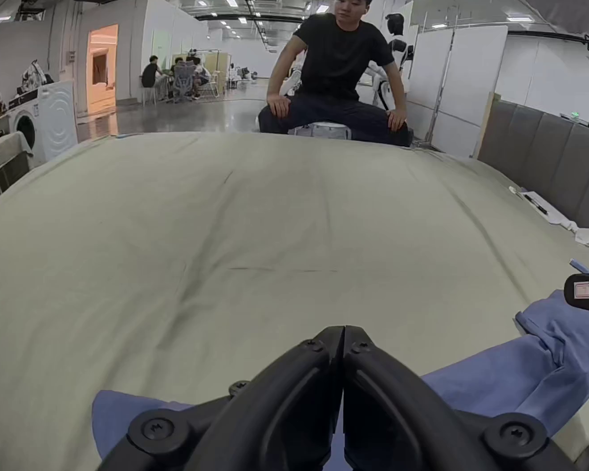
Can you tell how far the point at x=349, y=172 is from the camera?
I'd estimate 65.9 centimeters.
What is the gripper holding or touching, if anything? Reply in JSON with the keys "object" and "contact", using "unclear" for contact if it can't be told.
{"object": "blue cloth", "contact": "unclear"}
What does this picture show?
A black gripper is over a bed-like surface with a pale green cover and some blue cloth, while a man in a black T-shirt sits at the far side in a large indoor workspace.
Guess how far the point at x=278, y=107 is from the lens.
Looks like 109.7 centimeters.
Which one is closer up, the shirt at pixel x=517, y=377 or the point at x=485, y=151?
It looks like the shirt at pixel x=517, y=377 is nearer.
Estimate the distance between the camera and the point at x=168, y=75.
That's 487.7 centimeters.
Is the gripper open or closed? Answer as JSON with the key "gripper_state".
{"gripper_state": "closed"}
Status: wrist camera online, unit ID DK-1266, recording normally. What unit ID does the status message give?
The unit ID is DK-1266.
